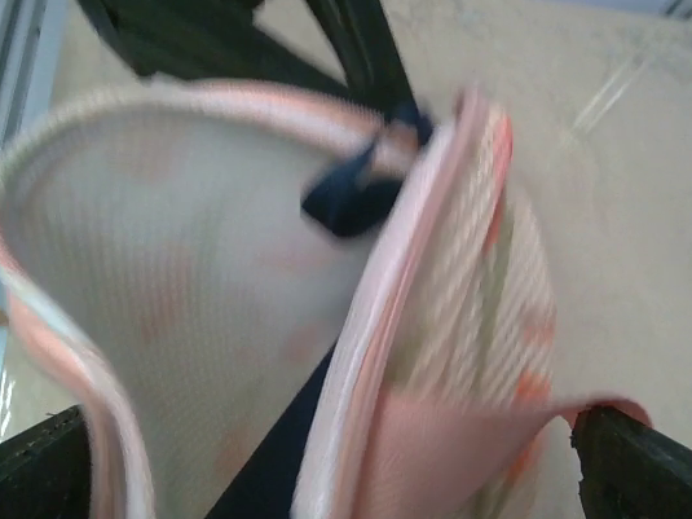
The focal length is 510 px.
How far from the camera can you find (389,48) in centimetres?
12.8

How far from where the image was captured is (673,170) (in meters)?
0.45

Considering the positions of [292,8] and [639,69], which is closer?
[292,8]

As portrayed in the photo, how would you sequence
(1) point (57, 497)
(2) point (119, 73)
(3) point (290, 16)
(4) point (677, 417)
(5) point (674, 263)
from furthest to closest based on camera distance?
(3) point (290, 16) → (5) point (674, 263) → (2) point (119, 73) → (4) point (677, 417) → (1) point (57, 497)

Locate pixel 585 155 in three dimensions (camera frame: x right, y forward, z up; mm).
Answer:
(204, 432, 88)

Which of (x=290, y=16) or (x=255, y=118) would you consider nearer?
(x=255, y=118)

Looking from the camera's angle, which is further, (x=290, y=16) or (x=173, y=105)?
(x=290, y=16)

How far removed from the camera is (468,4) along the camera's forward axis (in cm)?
51.2

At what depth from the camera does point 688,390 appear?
0.33 metres

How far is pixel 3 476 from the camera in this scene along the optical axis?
0.229ft

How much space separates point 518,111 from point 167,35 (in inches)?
15.03

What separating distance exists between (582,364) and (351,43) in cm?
27.4

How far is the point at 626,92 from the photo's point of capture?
1.634ft

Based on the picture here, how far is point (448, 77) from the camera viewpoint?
1.453 ft

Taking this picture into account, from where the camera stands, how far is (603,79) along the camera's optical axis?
500mm

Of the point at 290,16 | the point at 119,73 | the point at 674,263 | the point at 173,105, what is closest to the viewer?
the point at 173,105

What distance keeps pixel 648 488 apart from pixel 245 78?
11.5 cm

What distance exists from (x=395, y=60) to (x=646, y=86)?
498mm

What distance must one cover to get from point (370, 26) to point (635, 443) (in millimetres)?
106

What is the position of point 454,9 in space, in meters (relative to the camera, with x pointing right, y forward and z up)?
(0.108, 0.501, 0.247)

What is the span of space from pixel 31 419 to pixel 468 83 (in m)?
0.40

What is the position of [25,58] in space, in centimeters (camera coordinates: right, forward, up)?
(-23.1, 35.8, 14.4)

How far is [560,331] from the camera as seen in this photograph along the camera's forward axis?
33.2cm
